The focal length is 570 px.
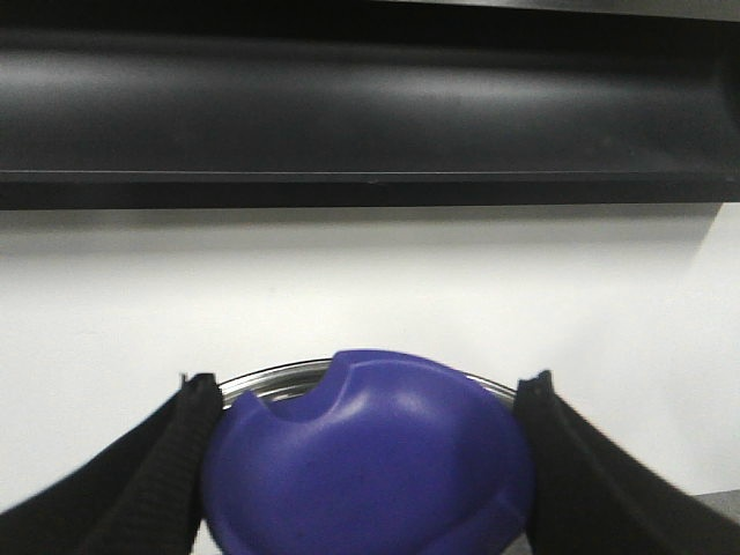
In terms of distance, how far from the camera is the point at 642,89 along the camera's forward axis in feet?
1.336

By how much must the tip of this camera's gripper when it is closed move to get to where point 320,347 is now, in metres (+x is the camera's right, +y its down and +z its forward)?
(-0.038, 0.039, 0.324)

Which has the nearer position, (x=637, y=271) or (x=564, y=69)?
(x=564, y=69)

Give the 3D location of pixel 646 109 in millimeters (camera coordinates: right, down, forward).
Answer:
(195, -103, 407)

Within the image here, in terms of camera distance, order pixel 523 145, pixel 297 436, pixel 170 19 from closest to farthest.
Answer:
pixel 297 436, pixel 170 19, pixel 523 145

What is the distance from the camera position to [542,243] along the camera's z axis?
45.8cm

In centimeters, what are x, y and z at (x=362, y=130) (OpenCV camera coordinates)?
(-0.5, -7.9, 36.2)

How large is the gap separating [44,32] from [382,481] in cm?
33.4

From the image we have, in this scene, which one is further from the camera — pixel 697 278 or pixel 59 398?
pixel 697 278

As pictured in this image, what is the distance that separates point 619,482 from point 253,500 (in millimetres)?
62

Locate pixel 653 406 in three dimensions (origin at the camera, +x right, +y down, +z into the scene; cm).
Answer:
(25.4, 13.6, 51.6)

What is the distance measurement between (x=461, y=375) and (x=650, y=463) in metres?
0.503

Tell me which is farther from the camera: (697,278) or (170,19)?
(697,278)

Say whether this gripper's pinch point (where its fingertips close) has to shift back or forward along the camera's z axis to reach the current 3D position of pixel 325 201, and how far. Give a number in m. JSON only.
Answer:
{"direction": "forward", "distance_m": 0.235}

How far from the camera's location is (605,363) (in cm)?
49.5

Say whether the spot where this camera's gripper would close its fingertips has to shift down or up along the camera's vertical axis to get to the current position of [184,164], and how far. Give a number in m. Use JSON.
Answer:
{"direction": "up", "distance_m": 0.087}

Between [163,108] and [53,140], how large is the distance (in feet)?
0.208

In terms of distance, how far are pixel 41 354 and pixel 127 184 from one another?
162 millimetres

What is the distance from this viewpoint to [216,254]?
16.05 inches

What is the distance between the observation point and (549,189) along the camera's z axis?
377 millimetres

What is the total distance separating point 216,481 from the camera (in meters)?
0.103

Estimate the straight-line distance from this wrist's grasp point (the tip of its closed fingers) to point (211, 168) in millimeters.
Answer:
260

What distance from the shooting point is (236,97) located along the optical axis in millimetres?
349

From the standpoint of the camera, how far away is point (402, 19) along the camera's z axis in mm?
366

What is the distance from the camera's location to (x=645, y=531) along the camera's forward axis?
0.067 metres

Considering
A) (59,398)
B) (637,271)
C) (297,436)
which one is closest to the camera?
(297,436)

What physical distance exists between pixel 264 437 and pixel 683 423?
1.745 feet
